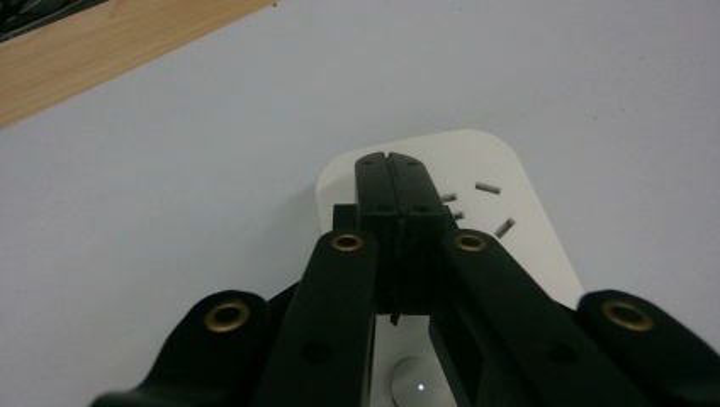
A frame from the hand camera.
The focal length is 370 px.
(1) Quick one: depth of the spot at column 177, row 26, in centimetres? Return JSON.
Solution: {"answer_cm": 22.2}
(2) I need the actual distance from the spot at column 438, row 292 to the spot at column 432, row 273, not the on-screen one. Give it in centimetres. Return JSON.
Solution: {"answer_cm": 0.5}
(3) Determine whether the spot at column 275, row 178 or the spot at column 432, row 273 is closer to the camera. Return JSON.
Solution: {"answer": "spot at column 432, row 273"}
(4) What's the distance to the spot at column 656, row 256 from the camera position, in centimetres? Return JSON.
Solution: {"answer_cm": 13.6}
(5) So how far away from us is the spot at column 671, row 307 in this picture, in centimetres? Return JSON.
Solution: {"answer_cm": 12.8}
